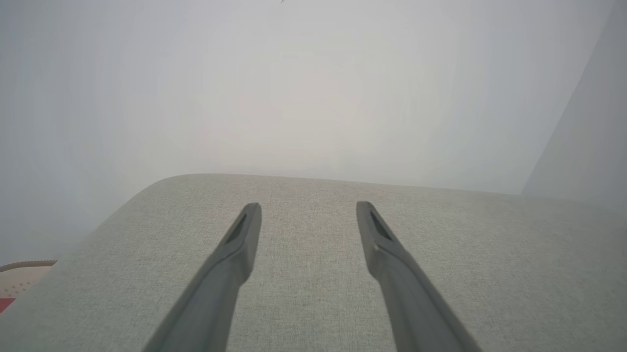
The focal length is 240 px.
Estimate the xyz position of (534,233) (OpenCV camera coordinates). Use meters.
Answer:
(0.349, 0.105, 0.361)

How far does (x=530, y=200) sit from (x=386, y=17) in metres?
0.478

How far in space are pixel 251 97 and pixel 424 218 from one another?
0.465 m

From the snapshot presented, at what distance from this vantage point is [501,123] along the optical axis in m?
0.643

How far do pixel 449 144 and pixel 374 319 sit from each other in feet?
1.898

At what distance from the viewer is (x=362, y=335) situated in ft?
0.725

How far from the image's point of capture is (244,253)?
0.274 ft

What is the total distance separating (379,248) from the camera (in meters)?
0.078

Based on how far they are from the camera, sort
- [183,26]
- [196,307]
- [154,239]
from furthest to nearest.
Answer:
[183,26], [154,239], [196,307]

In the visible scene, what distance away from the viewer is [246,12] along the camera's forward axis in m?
0.494

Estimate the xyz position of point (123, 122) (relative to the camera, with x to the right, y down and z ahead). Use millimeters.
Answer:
(-479, -114, 603)

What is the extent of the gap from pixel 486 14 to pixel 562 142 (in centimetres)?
46.2

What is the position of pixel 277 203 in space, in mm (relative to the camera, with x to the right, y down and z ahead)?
(-58, 60, 405)

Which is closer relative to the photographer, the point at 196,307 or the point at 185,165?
the point at 196,307

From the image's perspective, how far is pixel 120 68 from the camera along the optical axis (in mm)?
546

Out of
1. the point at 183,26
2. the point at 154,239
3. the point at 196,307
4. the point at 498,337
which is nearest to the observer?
the point at 196,307

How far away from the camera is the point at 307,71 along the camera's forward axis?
0.564m

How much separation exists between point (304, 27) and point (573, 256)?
23.94 inches

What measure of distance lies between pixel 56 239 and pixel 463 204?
1162mm

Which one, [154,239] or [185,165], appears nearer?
[154,239]

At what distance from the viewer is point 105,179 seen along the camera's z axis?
0.670 meters

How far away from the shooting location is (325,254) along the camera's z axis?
0.992ft

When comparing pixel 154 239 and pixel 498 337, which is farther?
pixel 154 239
